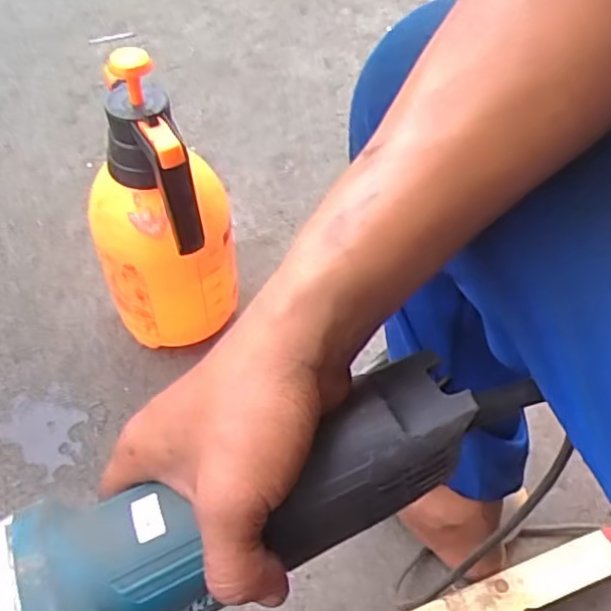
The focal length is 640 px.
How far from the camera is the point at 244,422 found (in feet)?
0.733

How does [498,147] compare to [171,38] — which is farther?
[171,38]

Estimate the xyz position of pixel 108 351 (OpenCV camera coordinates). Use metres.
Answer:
(-0.216, 0.050, 0.697)

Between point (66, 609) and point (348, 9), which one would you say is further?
point (348, 9)

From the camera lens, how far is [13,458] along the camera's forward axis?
62.8 centimetres

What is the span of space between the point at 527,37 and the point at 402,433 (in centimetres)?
15.8

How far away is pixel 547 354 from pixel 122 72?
1.212ft

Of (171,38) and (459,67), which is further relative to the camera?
(171,38)

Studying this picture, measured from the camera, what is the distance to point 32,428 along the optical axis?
64.6 cm

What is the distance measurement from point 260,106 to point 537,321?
29.05 inches

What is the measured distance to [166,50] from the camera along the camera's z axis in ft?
3.387

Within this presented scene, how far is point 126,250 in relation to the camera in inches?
22.52

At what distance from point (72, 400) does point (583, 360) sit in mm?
531

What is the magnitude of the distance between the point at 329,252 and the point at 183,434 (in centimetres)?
8.6

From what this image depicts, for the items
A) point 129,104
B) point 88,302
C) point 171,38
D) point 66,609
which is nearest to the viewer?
point 66,609

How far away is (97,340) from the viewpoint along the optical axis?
70.6cm

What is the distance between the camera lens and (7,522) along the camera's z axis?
252 mm

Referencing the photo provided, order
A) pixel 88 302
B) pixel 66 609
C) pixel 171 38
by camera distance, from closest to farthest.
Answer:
pixel 66 609 < pixel 88 302 < pixel 171 38

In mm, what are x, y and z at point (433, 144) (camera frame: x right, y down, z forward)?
(48, -60, 239)

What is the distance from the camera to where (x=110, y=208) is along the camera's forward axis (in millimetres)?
561

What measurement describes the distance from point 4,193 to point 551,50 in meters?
0.747

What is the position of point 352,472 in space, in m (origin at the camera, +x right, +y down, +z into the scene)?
(0.019, 0.066, 0.253)

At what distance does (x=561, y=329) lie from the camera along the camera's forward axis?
298 millimetres
